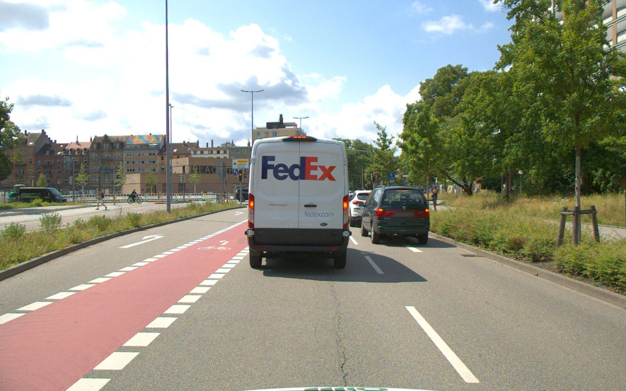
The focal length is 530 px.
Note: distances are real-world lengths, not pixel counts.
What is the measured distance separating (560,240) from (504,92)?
24581 millimetres

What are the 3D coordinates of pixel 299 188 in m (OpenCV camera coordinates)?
(-0.34, -0.08, 9.89)

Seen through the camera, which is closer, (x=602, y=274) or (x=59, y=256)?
(x=602, y=274)

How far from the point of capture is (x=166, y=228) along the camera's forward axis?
21.6 m

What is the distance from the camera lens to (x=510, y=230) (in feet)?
42.2

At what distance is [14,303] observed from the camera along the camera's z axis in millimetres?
7087

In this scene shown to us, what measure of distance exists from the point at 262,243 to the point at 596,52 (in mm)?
7050

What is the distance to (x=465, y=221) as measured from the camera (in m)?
15.9

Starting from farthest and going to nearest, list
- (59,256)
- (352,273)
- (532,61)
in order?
(59,256) > (532,61) > (352,273)

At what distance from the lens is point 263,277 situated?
963 centimetres

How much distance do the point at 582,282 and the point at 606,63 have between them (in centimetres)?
421

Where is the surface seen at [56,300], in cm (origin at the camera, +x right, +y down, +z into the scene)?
(-358, 142, 720)

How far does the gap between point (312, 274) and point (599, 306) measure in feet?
15.9

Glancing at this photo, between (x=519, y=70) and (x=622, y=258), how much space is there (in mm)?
4159

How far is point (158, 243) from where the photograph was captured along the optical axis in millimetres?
15424

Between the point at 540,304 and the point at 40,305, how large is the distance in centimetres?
679

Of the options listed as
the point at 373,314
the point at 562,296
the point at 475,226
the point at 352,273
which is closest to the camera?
the point at 373,314

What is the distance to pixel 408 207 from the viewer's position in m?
15.9

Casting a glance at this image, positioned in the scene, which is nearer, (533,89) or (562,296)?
(562,296)

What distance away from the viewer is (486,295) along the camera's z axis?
26.5 feet

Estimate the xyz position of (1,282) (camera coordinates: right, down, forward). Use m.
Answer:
(-5.19, 1.42, 8.63)

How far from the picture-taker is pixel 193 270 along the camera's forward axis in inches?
408

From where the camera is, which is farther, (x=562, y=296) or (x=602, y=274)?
(x=602, y=274)
